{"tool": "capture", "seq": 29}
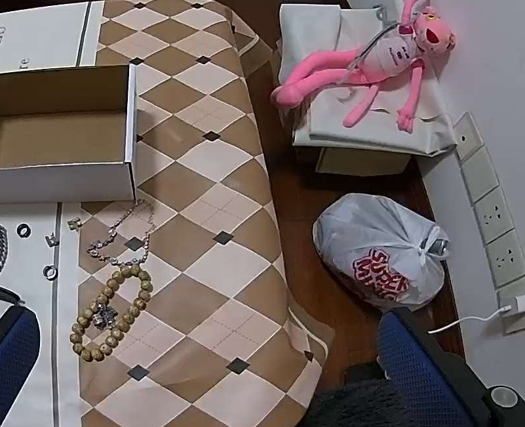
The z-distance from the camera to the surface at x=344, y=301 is 85.1 centimeters.
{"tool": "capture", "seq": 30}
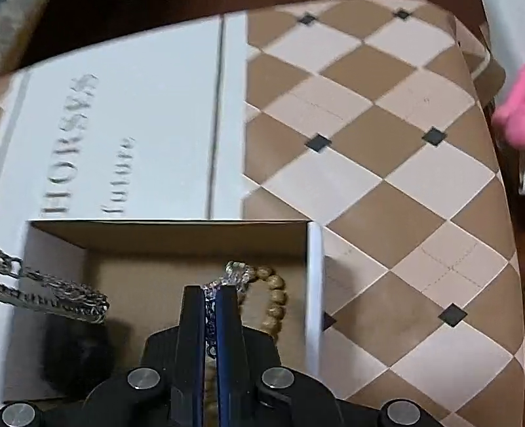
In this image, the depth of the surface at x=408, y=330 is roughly 22.5 centimeters.
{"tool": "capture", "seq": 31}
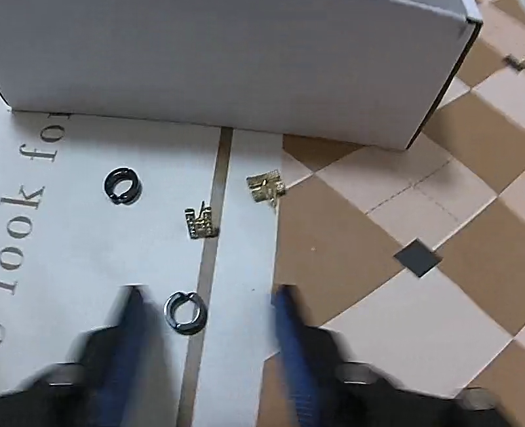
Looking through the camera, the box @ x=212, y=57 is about 12.2 centimeters away.
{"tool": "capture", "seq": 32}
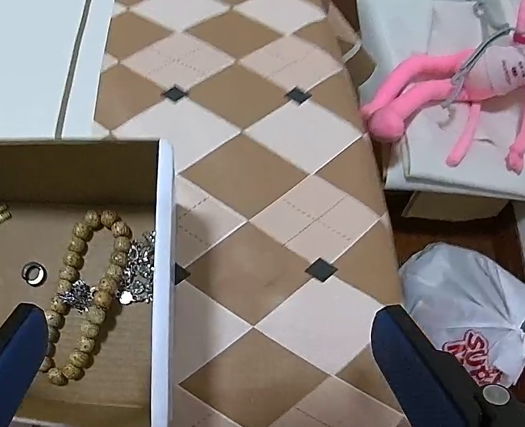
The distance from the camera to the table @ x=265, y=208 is 23.4 centimeters.
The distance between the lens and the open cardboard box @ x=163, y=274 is 14.2 centimeters.
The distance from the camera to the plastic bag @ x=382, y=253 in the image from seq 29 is 72.1 centimeters.
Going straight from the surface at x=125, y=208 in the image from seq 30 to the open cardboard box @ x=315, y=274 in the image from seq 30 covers 17.0 centimeters.
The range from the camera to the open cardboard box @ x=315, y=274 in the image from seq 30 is 17.7 centimeters.
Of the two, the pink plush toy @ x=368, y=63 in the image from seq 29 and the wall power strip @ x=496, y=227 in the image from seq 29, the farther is the pink plush toy.
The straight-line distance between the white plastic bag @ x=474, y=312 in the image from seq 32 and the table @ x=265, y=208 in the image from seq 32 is 47.4 centimeters.
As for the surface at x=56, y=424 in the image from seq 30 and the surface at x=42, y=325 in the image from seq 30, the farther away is the surface at x=42, y=325 in the image from seq 30.
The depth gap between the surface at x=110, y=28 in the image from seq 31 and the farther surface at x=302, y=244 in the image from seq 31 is 2.9 centimeters.
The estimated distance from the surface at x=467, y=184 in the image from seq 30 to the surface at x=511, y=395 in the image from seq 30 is 13.9 centimeters.
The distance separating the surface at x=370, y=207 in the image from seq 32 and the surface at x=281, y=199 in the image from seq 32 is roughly 5.6 centimeters.
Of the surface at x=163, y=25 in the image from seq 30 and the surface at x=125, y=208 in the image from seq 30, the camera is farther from the surface at x=163, y=25 in the image from seq 30.
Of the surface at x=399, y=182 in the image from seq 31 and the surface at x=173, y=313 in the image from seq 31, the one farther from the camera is the surface at x=399, y=182 in the image from seq 31.
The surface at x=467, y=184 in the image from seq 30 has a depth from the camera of 24.4 centimeters.
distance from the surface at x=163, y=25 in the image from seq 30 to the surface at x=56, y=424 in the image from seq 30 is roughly 106.2 centimeters
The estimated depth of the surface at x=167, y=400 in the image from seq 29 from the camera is 30.2 centimeters.
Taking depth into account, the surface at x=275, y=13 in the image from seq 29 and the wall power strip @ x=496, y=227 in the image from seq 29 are 96.9 centimeters apart.
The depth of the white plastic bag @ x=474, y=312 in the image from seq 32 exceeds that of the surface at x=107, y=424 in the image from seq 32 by 41.3 centimeters.
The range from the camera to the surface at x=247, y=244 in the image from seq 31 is 13.8 centimeters.
